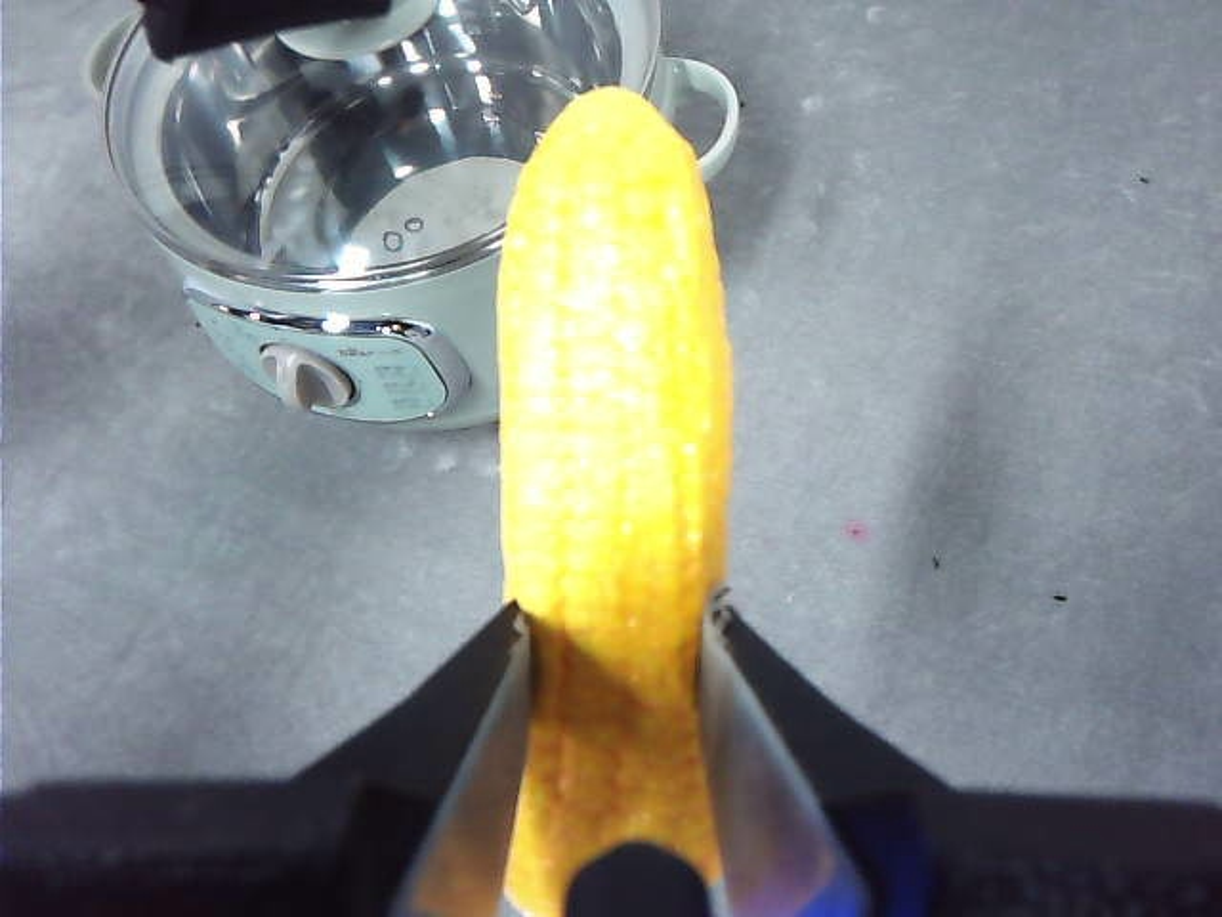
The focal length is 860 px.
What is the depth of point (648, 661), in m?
0.120
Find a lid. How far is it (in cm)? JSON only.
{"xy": [291, 163], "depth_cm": 43.4}
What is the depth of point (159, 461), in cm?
44.6
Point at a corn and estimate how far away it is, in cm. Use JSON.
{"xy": [613, 344], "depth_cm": 11.5}
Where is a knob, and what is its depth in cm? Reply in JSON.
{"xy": [308, 381], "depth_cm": 35.5}
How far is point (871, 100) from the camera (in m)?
0.501
